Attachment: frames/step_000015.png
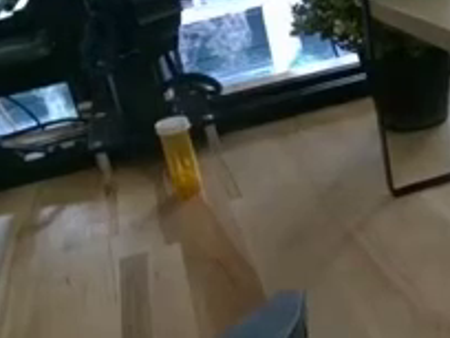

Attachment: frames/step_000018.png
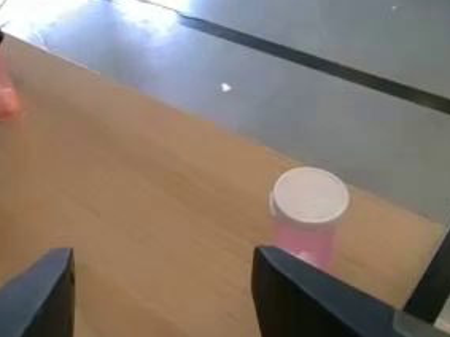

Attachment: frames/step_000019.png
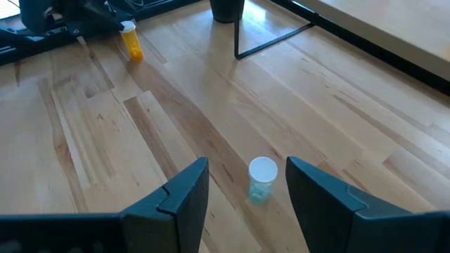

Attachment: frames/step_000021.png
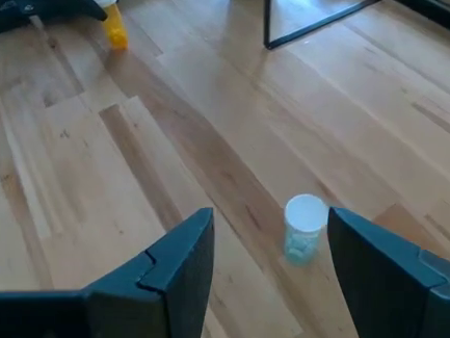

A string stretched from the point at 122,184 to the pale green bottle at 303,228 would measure 173 mm.
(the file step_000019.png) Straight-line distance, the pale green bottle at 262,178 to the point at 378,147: 187 mm.
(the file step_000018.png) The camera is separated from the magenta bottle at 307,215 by 192 mm.
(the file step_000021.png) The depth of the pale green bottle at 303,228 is 200 mm.
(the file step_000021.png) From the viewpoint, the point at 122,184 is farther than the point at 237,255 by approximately 47 mm.
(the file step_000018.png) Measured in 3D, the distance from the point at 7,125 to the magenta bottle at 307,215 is 215 mm.
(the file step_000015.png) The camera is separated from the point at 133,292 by 489 mm.
